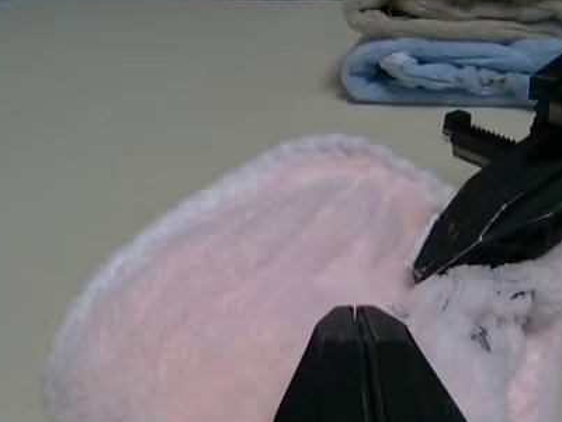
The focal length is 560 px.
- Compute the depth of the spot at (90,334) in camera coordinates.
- Looks like 5.1 inches.
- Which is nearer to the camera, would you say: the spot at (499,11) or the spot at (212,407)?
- Looks like the spot at (212,407).
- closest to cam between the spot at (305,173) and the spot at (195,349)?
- The spot at (195,349) is in front.
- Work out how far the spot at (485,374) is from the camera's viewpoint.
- Around 4.5 inches.
